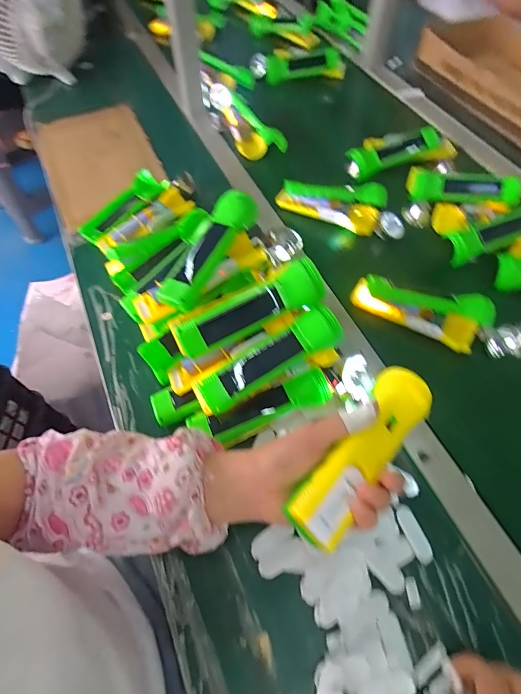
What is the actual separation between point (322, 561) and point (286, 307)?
0.848 feet

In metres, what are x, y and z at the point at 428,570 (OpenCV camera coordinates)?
(0.166, 0.221, 0.376)

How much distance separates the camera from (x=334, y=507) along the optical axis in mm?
275

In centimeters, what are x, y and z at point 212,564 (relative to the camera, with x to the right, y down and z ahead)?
(-4.9, 22.1, 38.3)

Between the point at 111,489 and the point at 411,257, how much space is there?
0.557 metres

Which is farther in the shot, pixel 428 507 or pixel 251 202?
pixel 251 202

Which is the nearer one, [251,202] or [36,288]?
[251,202]

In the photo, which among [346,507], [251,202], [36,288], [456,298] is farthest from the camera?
[36,288]

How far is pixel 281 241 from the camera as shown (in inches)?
17.65

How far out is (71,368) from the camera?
97.3cm

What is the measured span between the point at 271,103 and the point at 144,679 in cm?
102.3

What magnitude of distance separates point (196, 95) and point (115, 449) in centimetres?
70.4

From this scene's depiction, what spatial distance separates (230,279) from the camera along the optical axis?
1.429 feet

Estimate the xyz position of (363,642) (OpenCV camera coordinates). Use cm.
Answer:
(9.3, 26.5, 34.2)

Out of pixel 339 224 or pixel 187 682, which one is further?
pixel 339 224

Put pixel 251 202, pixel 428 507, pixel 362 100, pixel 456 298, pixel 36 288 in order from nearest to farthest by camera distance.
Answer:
pixel 428 507, pixel 251 202, pixel 456 298, pixel 36 288, pixel 362 100

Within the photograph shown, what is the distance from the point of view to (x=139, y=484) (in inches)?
12.45

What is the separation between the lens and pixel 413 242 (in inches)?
24.19

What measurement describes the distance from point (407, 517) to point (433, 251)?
16.60 inches

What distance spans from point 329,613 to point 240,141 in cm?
72.3

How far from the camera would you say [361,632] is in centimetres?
34.5

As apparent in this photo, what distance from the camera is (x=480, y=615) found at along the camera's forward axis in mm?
357

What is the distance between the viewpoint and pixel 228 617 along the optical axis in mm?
360
